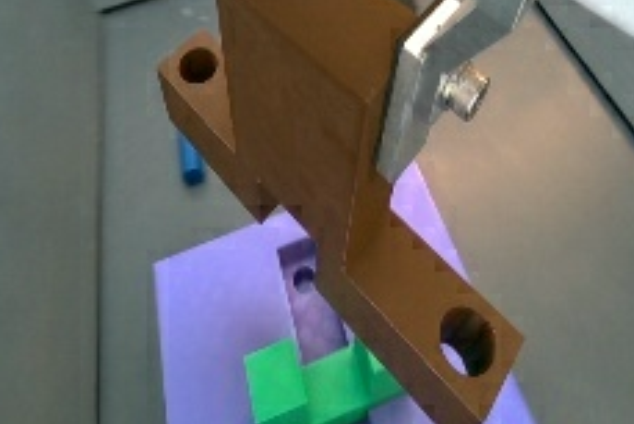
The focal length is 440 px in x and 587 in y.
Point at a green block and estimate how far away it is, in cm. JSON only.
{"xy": [275, 383], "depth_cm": 24.7}
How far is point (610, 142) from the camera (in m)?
0.430
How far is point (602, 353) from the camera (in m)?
0.339
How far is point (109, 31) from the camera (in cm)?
58.4
